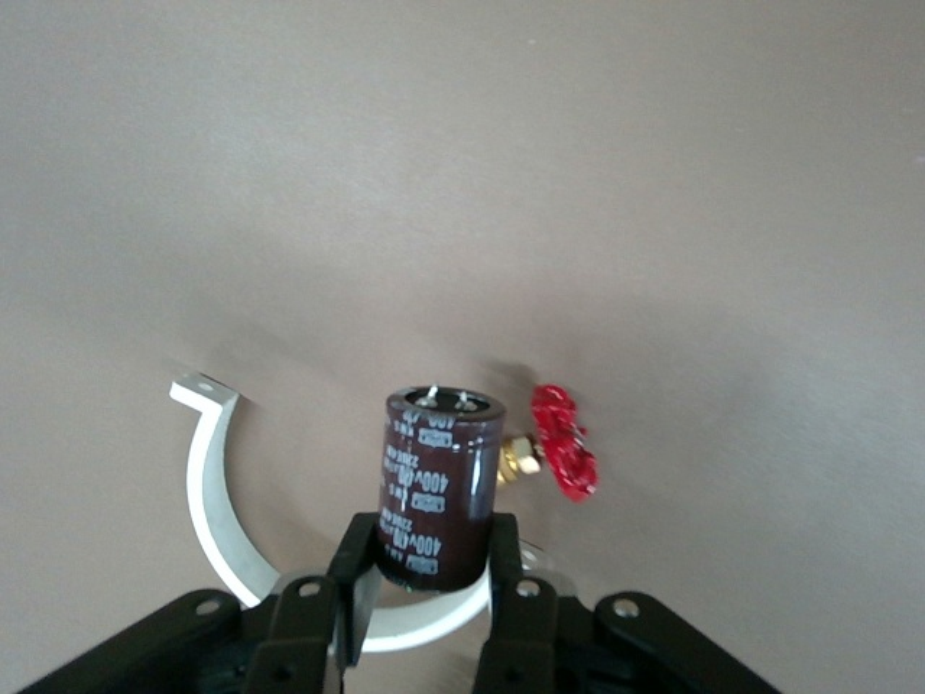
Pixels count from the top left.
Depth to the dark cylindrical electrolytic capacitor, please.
The camera is 13.1 centimeters from the dark cylindrical electrolytic capacitor.
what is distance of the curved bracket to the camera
Looks like 27.5 centimeters.
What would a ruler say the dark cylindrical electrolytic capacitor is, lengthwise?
I'd guess 5.1 centimeters.
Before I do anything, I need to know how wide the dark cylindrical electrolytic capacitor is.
2.8 centimeters wide.
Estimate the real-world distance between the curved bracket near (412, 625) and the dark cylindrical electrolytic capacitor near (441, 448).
About 18.3 centimeters.
